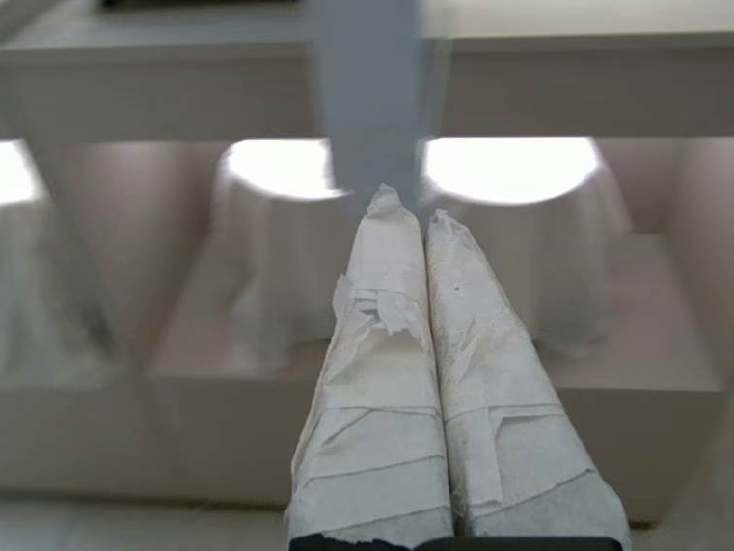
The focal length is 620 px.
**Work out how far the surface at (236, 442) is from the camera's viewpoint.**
1025 mm

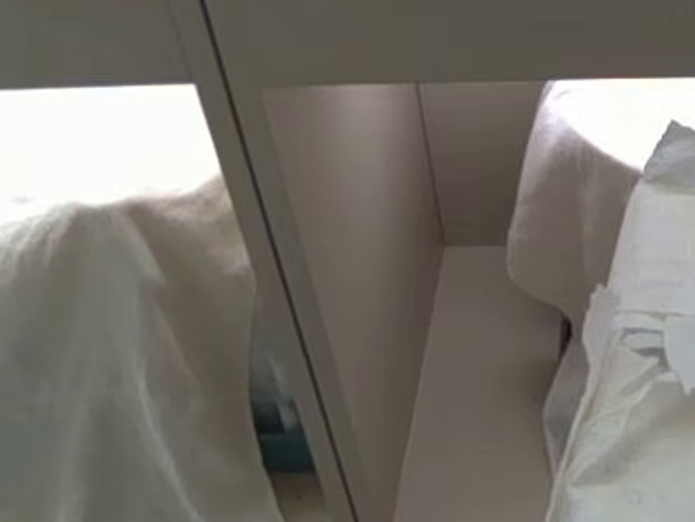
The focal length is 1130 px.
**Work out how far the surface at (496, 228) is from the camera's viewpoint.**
1087 mm

